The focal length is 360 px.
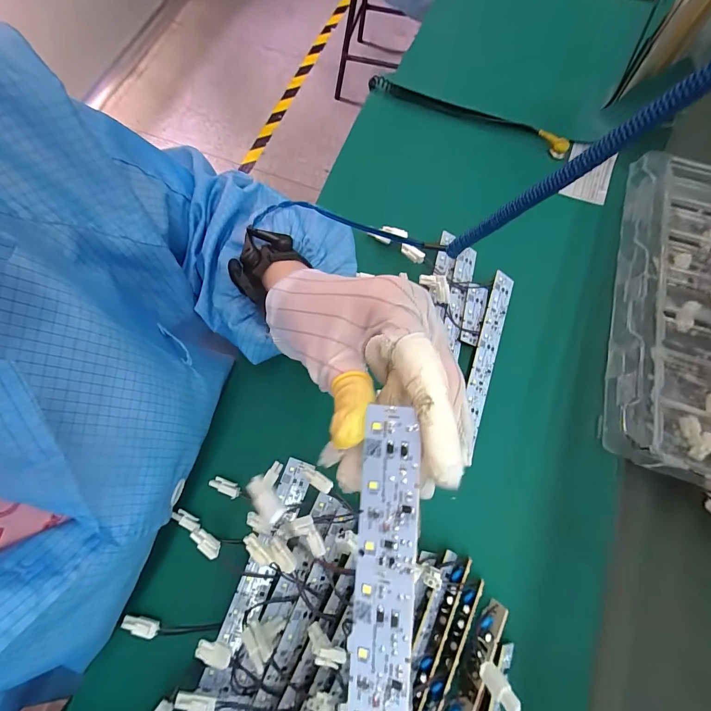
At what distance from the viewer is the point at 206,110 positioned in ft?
5.24

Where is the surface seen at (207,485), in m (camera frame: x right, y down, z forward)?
(-0.129, 0.113, 0.311)

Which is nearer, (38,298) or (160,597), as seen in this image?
(38,298)

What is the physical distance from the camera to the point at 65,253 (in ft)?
0.64

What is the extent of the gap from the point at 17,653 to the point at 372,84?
610 millimetres

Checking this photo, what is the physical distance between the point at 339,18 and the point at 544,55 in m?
1.53

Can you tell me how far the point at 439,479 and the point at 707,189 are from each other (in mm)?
433

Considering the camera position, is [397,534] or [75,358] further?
[75,358]

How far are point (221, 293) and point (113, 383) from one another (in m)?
0.10

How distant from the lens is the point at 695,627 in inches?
15.25

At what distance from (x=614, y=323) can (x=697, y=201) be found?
177mm

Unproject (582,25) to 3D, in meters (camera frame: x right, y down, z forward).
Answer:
(0.360, -0.524, 0.571)

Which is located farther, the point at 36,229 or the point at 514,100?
the point at 514,100

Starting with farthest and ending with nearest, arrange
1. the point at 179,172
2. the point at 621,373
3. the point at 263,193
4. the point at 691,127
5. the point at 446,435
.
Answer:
the point at 691,127, the point at 263,193, the point at 179,172, the point at 621,373, the point at 446,435

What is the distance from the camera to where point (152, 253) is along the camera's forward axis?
24.6 cm

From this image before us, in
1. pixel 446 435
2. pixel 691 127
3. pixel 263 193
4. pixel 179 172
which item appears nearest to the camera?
pixel 446 435

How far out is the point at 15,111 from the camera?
0.563 feet

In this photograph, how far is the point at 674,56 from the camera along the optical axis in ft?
1.14

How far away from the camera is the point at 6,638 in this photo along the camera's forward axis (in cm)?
15.5

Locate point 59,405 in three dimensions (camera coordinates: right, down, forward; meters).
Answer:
(-0.148, 0.025, 0.180)

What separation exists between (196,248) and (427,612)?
13.63 inches

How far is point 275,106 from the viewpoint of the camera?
157.4cm

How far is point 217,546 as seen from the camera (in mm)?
279
